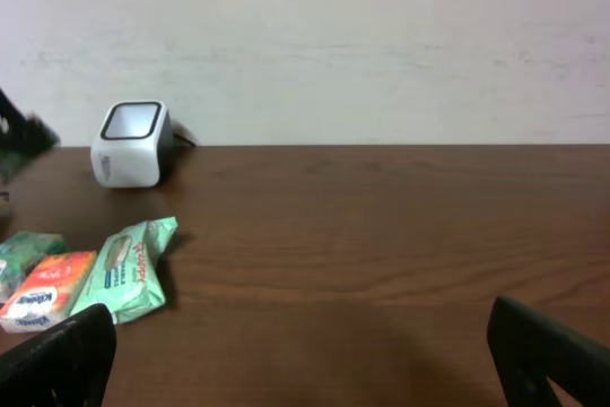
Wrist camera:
> Tell me how much farther the gripper must advance to line up with the mint packet located at column 121, row 284.
6.5 in along the approach axis.
> What lateral offset do the fingertips have to make up to be aligned with the mint packet located at column 121, row 284?
5.5 in to the left, roughly.
